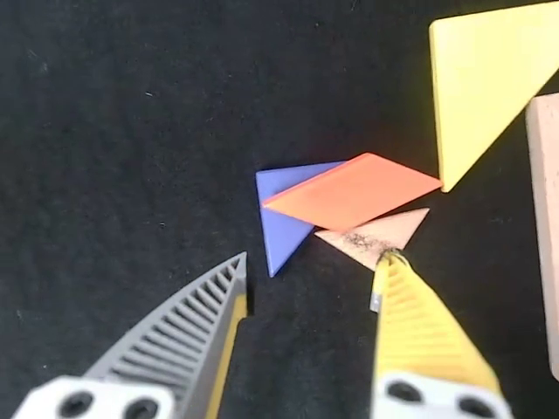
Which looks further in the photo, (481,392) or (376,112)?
(376,112)

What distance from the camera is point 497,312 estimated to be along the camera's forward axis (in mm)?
172

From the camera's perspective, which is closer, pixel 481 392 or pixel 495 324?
pixel 481 392

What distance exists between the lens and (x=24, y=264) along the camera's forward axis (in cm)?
20.2

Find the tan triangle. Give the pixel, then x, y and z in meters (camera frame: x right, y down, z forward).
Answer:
(371, 236), at (0.043, 0.013, 0.168)

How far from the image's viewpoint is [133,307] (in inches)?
7.71

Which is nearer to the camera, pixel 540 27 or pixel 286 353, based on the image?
pixel 540 27

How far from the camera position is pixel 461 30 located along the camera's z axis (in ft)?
0.517

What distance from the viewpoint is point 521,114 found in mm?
162

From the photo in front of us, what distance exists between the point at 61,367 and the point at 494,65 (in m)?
0.245

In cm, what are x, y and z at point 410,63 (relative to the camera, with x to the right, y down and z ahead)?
(5.9, -5.9, 16.7)

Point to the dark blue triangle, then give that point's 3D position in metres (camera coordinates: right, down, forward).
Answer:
[278, 234], at (0.003, 0.013, 0.173)

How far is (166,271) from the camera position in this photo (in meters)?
0.191

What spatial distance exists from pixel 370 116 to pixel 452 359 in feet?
0.364

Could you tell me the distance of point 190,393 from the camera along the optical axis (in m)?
0.078

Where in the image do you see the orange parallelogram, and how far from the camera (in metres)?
(354, 190), 0.161 metres

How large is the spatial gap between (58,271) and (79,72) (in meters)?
0.097

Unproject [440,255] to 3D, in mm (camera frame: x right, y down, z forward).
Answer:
(74, 22, 172)

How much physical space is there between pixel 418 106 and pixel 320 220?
0.064 metres

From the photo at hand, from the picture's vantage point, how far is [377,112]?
17.1 cm
